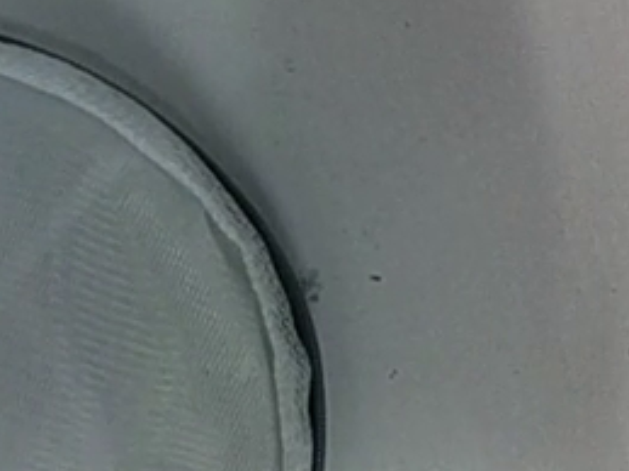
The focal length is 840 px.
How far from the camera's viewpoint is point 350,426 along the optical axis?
0.485ft

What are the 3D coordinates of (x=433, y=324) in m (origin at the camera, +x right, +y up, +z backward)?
(0.021, -0.015, -0.145)

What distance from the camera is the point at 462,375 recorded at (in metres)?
0.15

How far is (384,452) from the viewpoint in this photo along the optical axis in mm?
148

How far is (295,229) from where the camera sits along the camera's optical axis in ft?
0.48

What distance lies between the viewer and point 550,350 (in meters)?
0.14

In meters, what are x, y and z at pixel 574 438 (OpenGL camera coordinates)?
(0.048, -0.036, -0.145)

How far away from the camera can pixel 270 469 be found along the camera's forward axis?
0.484 feet

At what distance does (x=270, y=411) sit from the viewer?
147mm

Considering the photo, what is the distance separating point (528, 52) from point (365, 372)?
0.06 metres

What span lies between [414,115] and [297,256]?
3.2cm

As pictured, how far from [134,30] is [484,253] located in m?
0.07

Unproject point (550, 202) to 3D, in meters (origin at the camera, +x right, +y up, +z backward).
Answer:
(0.041, 0.006, -0.142)

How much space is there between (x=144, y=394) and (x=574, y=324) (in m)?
0.08

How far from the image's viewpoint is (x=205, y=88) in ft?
0.48

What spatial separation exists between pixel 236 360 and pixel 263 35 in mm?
58

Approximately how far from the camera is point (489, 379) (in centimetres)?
14.5

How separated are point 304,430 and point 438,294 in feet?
0.11
